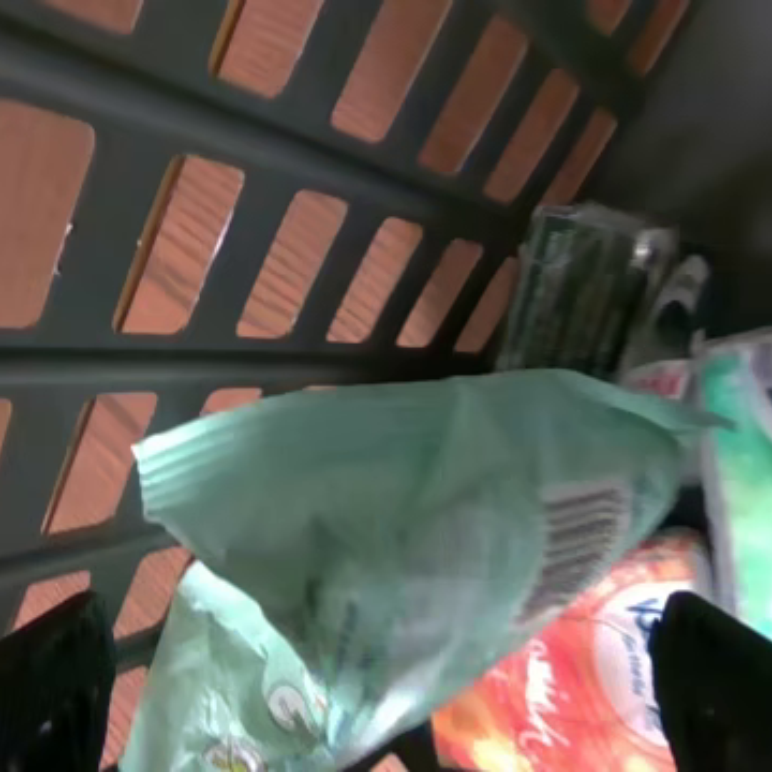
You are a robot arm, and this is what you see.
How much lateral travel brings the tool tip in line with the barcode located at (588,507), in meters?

right: 0.030 meters

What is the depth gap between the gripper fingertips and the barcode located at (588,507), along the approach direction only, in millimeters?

about 8 millimeters

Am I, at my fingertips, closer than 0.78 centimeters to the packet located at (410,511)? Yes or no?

no

